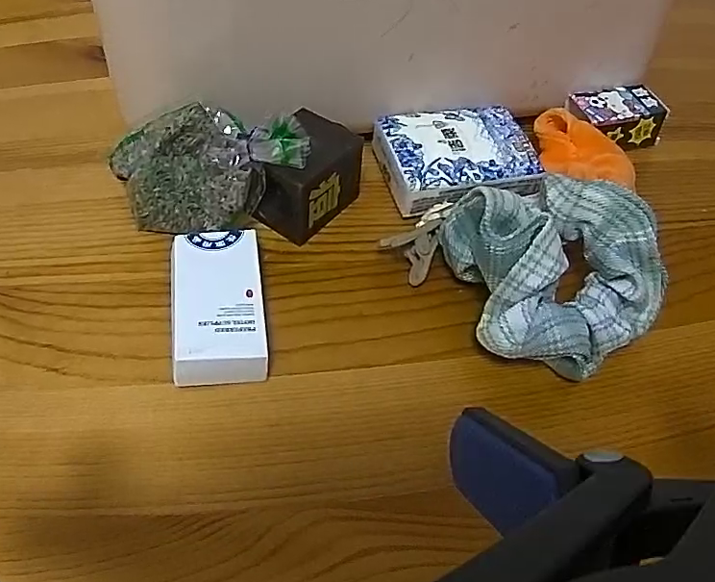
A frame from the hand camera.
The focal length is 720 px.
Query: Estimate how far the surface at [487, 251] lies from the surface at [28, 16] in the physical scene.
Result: around 13.0in
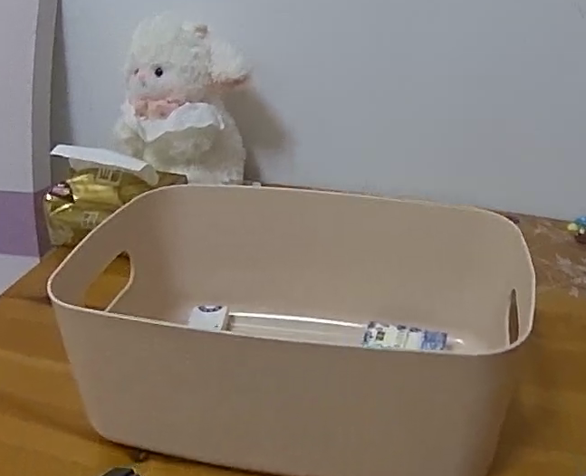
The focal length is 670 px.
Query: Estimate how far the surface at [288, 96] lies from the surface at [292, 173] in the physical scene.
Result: around 3.9in
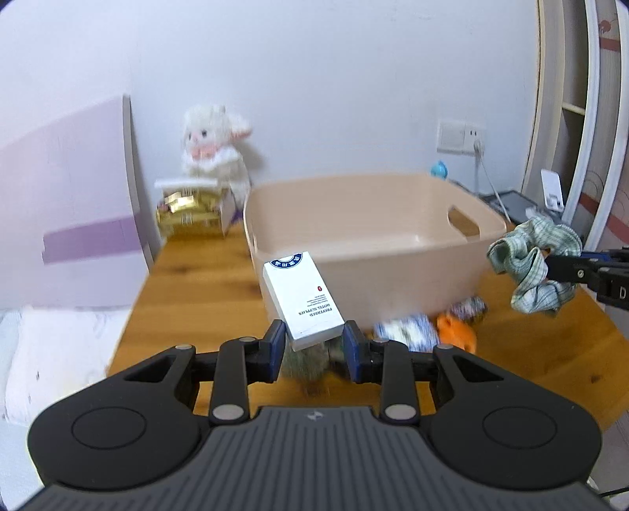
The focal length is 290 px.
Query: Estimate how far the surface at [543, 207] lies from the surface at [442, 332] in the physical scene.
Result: around 27.2in
